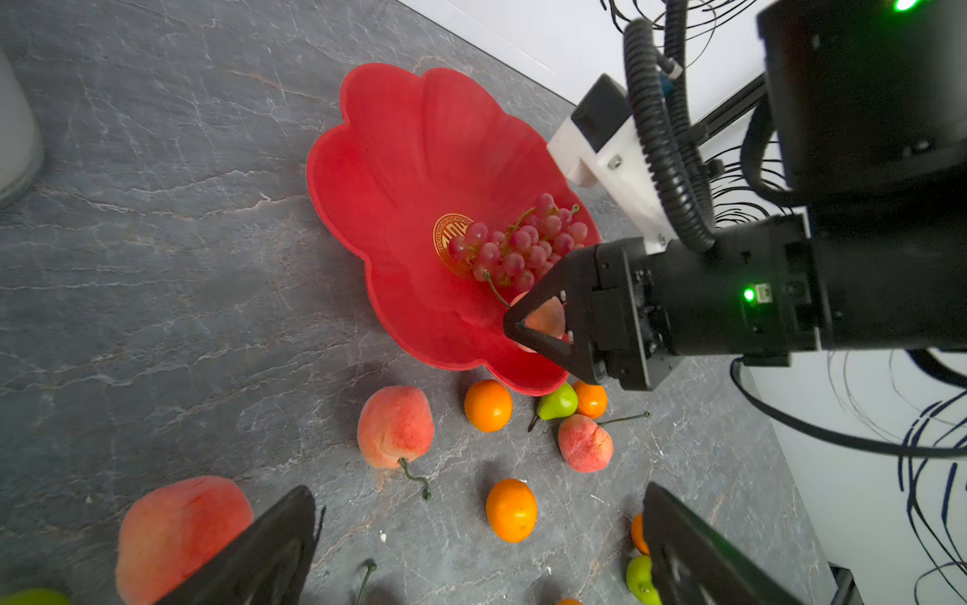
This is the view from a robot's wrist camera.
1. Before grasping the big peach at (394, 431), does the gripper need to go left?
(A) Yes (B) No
(A) Yes
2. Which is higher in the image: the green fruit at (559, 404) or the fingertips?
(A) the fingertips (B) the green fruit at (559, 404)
(B) the green fruit at (559, 404)
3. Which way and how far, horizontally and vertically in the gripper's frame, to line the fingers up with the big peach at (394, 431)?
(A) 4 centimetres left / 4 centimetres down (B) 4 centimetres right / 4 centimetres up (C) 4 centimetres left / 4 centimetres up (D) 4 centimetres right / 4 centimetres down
(A) 4 centimetres left / 4 centimetres down
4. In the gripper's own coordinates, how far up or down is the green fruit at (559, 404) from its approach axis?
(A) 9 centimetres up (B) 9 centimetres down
(B) 9 centimetres down
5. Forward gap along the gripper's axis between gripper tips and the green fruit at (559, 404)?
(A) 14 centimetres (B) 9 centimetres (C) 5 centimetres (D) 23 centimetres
(A) 14 centimetres
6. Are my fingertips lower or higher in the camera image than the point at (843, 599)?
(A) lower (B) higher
(B) higher
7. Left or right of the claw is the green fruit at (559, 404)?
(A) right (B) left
(A) right
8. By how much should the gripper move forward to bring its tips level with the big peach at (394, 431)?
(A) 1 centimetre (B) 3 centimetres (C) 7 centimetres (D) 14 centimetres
(C) 7 centimetres
